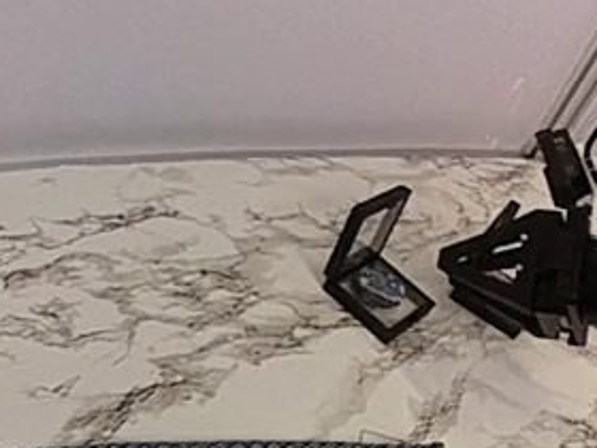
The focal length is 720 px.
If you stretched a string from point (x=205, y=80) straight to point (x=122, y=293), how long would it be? ~8.7 in
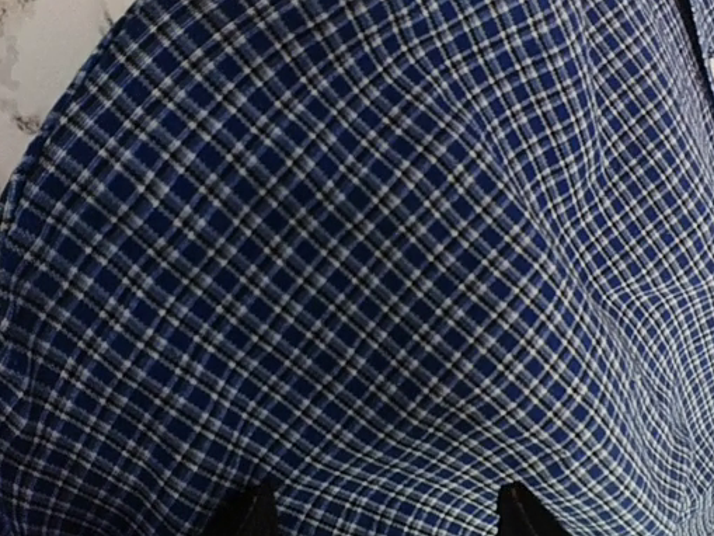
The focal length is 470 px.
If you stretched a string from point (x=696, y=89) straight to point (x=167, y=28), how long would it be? ~6.8 in
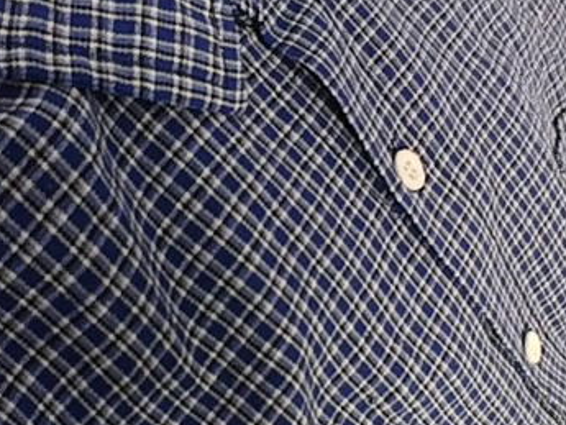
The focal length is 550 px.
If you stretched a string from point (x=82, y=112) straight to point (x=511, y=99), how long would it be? ~6.8 in
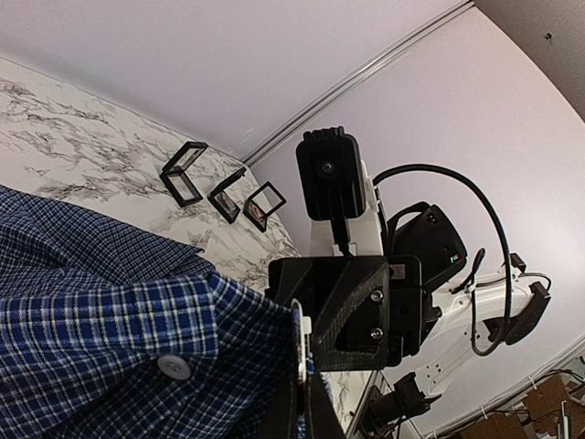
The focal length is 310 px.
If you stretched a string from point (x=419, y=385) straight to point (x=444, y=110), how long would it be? ~28.1 in
